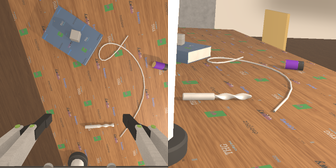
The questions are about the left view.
Operator: distance camera the battery near (160, 65)
Robot: 338 millimeters.
Operator: what is distance of the book near (62, 33) to the camera
Robot: 359 millimeters.
Operator: For this image, determine the depth of the block near (75, 35).
Robot: 327 millimeters.
Operator: What's the spatial distance between the battery near (160, 65) and the block near (75, 35)?
Robot: 323 millimeters.
Operator: The spot at pixel (7, 128) or the spot at pixel (71, 134), farther from camera?
Robot: The spot at pixel (7, 128).
Operator: What's the 3D distance the book near (62, 33) to the spot at pixel (24, 78)?
Robot: 916 millimeters.
